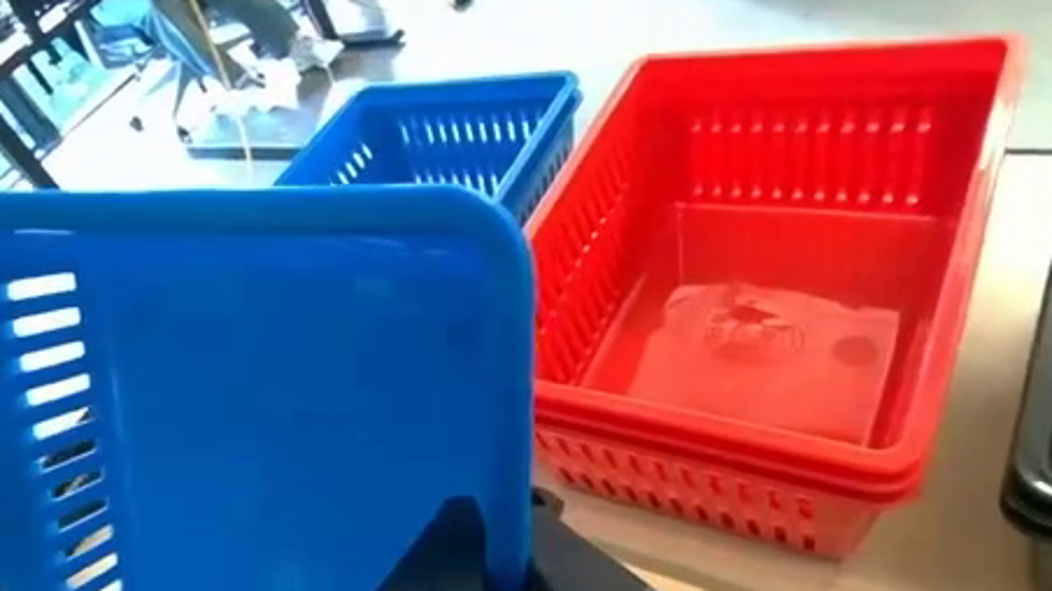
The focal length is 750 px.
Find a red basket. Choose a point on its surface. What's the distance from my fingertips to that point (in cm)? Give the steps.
Where the fingertips would meet: at (490, 529), depth ≈ 10.9 cm
Red basket: at (759, 219), depth ≈ 27.9 cm
Ahead = object depth - fingertip depth = 27.9 - 10.9 = 17.0 cm
Right of the fingertips ≈ 11.7 cm
Down from the fingertips ≈ -8.6 cm
Distance = √(ahead² + right² + down²) = √(17.0² + 11.7² + (-8.6)²) = 22.4 cm
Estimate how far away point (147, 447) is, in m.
0.15
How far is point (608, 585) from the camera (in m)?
0.08
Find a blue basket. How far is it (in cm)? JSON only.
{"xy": [154, 399], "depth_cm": 14.9}
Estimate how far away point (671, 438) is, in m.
0.18
